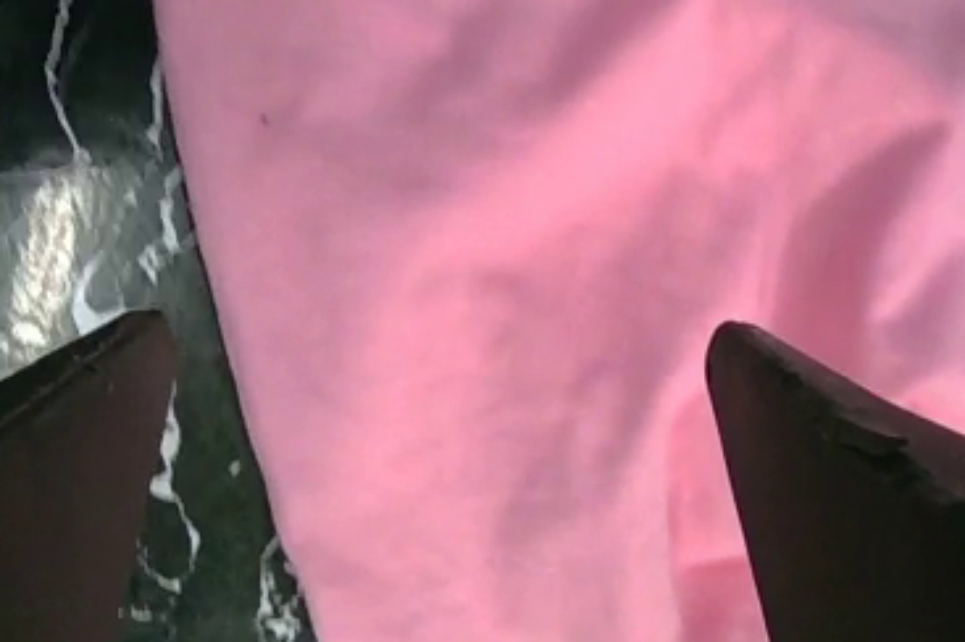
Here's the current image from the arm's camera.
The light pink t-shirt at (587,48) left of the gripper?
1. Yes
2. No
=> 2
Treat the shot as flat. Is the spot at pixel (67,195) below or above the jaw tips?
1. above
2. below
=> 1
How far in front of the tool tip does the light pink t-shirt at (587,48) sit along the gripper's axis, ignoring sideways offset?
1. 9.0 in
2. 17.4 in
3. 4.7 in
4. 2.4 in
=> 3
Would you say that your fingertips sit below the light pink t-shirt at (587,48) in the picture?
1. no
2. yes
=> 2
